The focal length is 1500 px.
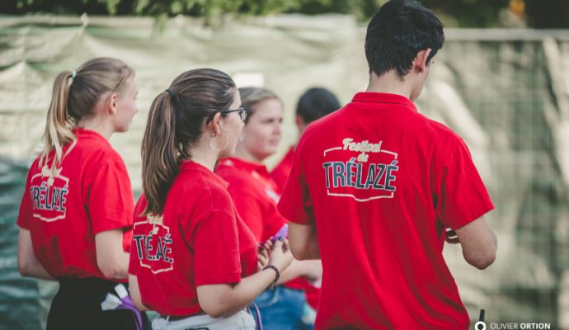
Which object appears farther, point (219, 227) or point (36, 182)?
point (36, 182)

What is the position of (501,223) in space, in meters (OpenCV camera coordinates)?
(1.92, 0.52, 13.24)

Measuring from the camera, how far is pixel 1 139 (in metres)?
10.9

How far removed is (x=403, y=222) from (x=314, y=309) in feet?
12.2

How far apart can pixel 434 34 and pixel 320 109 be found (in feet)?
15.5

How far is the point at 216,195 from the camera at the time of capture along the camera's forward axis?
596 centimetres

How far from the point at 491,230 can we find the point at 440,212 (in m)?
0.22

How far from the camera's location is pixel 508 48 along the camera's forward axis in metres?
13.2

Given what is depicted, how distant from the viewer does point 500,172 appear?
520 inches

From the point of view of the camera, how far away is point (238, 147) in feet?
30.1

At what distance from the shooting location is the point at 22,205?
8109mm

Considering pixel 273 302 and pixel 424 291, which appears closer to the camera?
pixel 424 291

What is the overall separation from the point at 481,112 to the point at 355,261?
773 centimetres

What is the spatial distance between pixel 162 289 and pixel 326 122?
3.14ft

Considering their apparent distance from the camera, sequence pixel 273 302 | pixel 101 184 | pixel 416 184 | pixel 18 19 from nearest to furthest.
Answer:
pixel 416 184
pixel 101 184
pixel 273 302
pixel 18 19

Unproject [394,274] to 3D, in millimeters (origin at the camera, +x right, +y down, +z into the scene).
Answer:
(413, 410, 5641)

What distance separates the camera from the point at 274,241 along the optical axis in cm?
699

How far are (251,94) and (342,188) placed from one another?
3643 mm

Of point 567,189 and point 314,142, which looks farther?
point 567,189

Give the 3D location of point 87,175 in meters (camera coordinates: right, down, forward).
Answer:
(-0.95, 0.05, 7.23)

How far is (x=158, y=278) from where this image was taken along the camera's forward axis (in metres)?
6.16

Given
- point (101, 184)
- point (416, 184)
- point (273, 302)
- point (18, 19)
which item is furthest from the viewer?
point (18, 19)

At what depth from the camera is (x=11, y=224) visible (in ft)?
35.7
